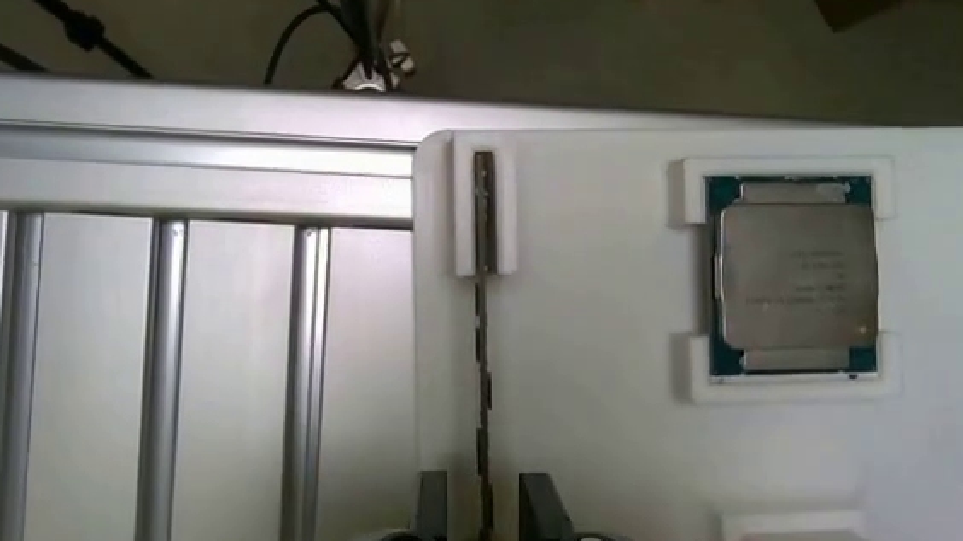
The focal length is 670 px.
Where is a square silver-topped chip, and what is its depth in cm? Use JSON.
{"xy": [796, 272], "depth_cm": 17.2}
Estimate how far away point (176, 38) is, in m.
1.022
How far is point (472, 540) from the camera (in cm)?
17.6
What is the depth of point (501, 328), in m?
0.181
